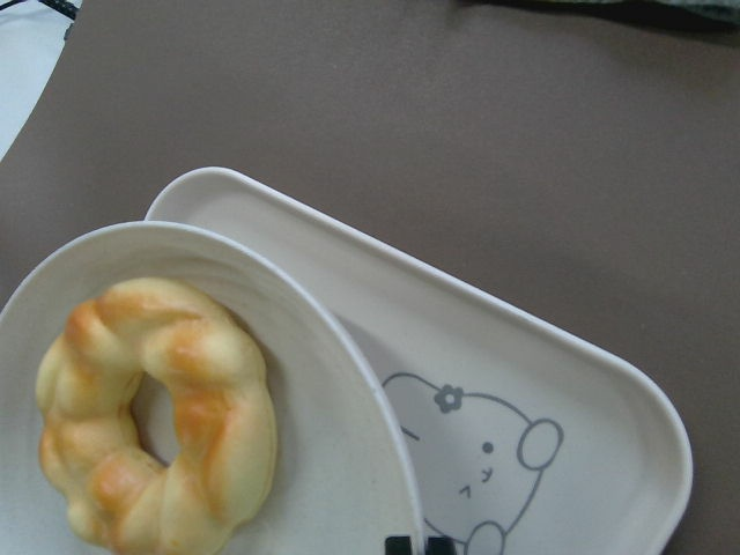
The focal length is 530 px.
How long would a straight line from point x=368, y=294 to point x=623, y=500 be? Give it in centimeters.
Answer:
11 centimeters
How long would a straight line from point x=488, y=75 to point x=349, y=471 be? Give it in centimeters.
Answer:
15 centimeters
How long would a straight line from point x=590, y=495 to point x=14, y=316 be? Give it in centimeters.
Answer:
22 centimeters
Is point x=646, y=490 less than 9 centimeters out from the lens? Reply YES or NO.
Answer:
NO
From this vantage point, how far off is point x=14, y=316? Give it in centimeters.
Answer:
20 centimeters
What's the range from the camera to point x=488, y=75? Give it in centimeters.
Answer:
19 centimeters
What is the depth value of point x=368, y=294? Give it in centimeters.
Answer:
20 centimeters
Depth to point x=590, y=495, please. Give it in centimeters.
Answer:
17 centimeters
